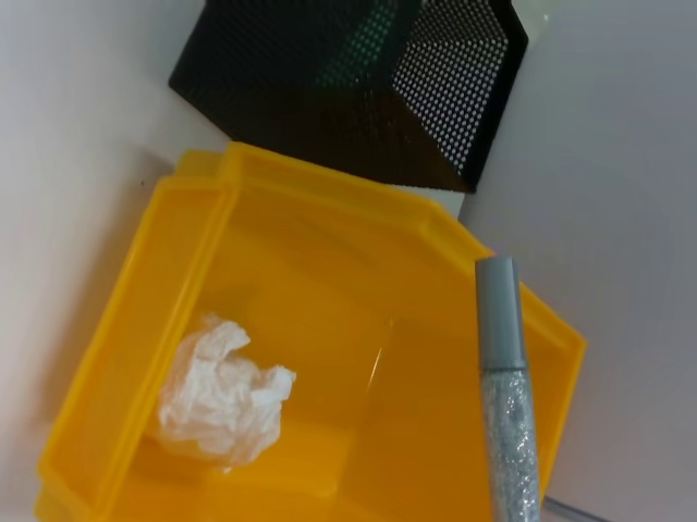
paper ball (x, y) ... (218, 392)
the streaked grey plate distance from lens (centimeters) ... Not in the image.
